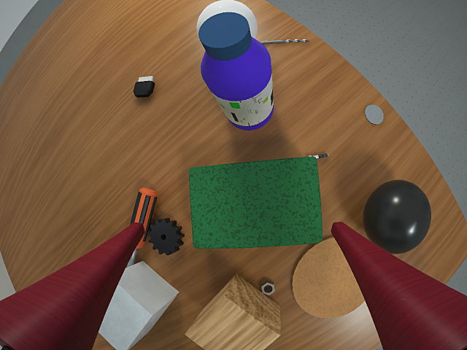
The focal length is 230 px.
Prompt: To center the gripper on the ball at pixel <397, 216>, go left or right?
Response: right

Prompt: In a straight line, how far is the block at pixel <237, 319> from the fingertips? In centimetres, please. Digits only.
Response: 11.0

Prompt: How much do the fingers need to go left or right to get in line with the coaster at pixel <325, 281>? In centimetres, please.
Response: right: 8.9

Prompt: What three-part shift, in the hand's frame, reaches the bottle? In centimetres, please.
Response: left: 0.0, up: 7.0, forward: 6.6

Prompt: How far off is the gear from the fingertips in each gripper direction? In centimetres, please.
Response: left: 6.9, down: 8.0, forward: 10.5

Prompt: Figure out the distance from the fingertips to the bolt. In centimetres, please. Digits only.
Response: 14.8

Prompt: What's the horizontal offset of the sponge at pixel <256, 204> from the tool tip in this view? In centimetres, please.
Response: right: 1.6

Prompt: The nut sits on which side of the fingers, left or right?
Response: right

